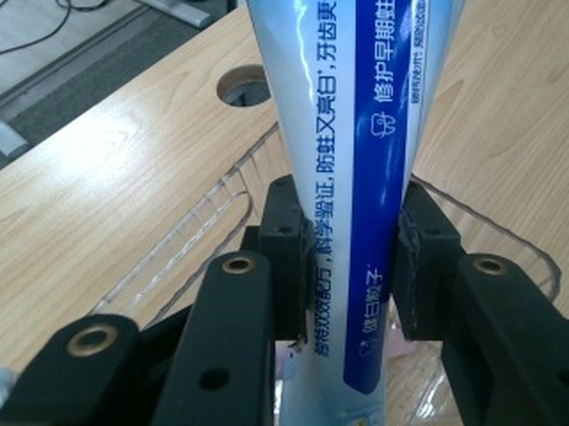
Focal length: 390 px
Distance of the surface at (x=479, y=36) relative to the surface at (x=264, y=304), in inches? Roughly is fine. Roughly 13 in.
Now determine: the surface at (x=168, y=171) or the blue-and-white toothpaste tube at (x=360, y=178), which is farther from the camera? The surface at (x=168, y=171) is farther.
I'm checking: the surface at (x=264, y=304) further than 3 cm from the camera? Yes.
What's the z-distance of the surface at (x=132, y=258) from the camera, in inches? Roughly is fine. The depth is 9 in.
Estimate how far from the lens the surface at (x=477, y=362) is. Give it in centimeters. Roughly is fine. Around 6 cm.
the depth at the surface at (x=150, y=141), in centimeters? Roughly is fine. 29 cm from the camera.
